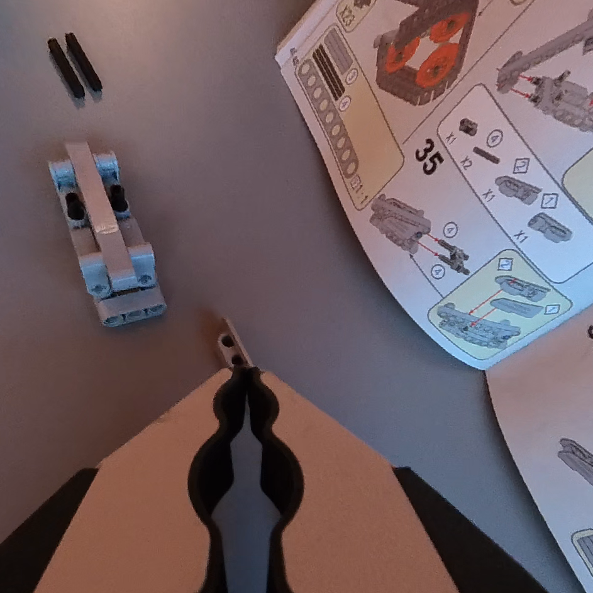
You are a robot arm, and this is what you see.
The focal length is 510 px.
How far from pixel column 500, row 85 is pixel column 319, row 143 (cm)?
8.2 cm.
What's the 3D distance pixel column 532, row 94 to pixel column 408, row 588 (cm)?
15.5 cm.
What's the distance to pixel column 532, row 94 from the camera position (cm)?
17.5 cm.
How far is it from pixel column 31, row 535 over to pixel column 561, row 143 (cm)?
17.1 cm.
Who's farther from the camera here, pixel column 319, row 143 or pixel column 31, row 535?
Pixel column 319, row 143.
